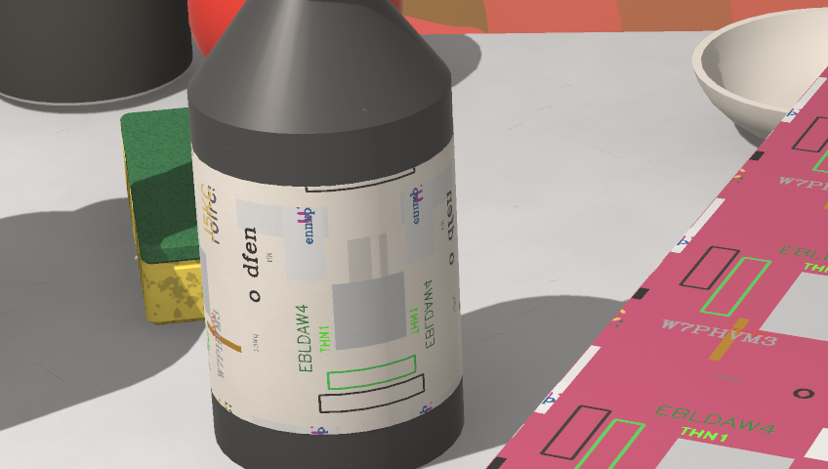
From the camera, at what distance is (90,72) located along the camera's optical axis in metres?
0.955

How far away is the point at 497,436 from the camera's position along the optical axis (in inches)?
29.41

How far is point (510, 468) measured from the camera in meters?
0.615

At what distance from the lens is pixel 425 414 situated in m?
0.729

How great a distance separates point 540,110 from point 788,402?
32.5 centimetres

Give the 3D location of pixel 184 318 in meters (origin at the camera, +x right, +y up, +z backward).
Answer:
(-0.066, -0.024, -0.813)

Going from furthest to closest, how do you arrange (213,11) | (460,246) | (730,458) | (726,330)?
(213,11) > (460,246) > (726,330) > (730,458)

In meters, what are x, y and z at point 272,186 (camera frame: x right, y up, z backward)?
(-0.035, 0.012, -0.694)

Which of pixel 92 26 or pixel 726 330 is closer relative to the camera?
pixel 726 330

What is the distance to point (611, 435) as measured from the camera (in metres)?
0.626

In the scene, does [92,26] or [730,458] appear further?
[92,26]

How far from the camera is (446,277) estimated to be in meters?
0.723

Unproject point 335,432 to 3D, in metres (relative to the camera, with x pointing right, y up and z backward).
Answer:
(-0.020, -0.050, -0.720)

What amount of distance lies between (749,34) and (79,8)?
22.5cm

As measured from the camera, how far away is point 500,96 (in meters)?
0.963

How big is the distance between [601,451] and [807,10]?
0.371m

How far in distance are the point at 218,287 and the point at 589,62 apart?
0.300 metres

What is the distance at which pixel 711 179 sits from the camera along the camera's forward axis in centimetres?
89.2

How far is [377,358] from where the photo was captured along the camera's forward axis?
0.714 meters

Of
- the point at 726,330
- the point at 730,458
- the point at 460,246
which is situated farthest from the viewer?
the point at 460,246

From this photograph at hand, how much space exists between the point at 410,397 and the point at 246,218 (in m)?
0.065

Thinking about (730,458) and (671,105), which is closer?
(730,458)
